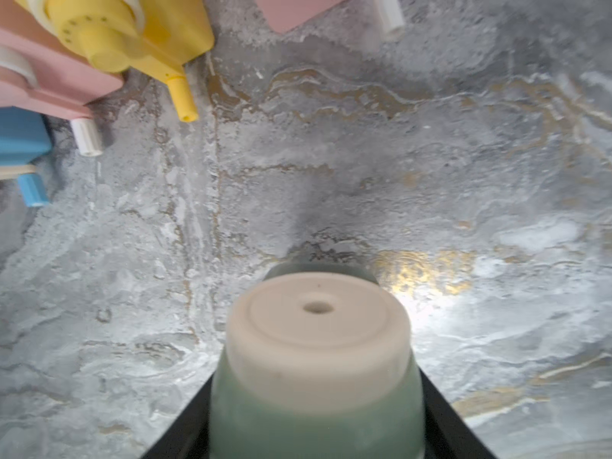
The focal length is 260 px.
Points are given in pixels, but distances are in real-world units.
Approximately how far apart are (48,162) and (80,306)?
104 mm

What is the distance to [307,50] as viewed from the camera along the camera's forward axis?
15.1 centimetres

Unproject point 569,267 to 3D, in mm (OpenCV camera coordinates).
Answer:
(147, 20, 136)

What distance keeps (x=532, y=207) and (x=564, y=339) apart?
0.07 meters

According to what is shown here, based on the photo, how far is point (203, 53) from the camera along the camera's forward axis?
0.17 m

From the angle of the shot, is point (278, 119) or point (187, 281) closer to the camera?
point (278, 119)

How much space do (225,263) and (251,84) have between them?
0.359ft

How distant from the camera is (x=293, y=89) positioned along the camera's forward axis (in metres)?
0.15

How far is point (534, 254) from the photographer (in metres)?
0.14

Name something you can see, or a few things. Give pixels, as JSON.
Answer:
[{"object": "green pencil sharpener", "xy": [317, 317]}]

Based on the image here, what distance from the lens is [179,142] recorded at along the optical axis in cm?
17.5

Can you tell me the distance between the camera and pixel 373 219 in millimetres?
155

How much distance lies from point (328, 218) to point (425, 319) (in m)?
0.08

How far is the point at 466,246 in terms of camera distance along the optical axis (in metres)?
0.14

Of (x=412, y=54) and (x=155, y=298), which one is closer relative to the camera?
(x=412, y=54)

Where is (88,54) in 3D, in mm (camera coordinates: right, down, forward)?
(-85, -64, 104)

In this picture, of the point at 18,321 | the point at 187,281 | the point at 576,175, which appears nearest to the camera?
the point at 576,175

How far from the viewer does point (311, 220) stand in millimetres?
163
